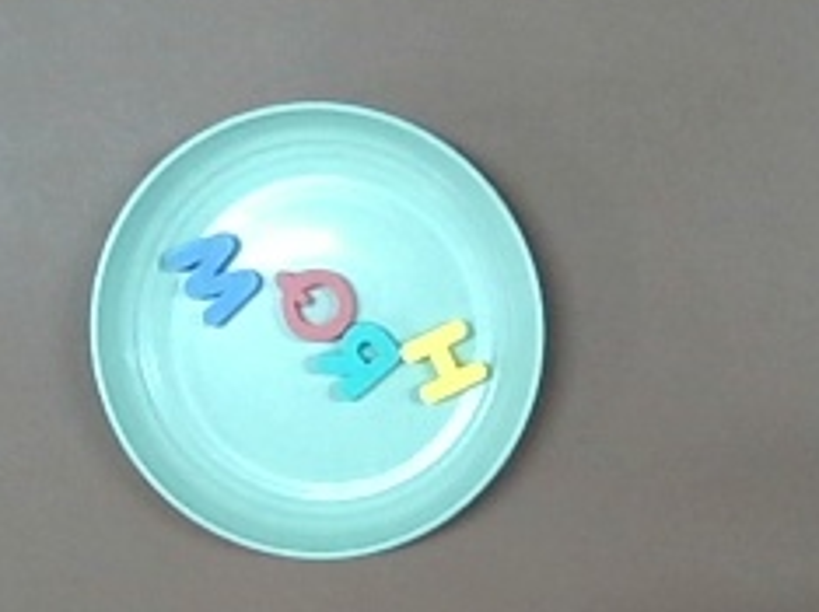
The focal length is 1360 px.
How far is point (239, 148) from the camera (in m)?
0.59
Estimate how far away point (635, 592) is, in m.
0.63
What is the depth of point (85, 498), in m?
0.63
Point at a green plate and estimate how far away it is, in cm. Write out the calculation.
Pixel: (302, 487)
Opposite edges: (89, 330), (547, 330)
Size in pixels = 547 - 89 = 458 px
Physical size ≈ 20.2 cm
Distance = focal length * physical size / size in pixels = 1360 * 20.2 / 458 = 60.0 cm
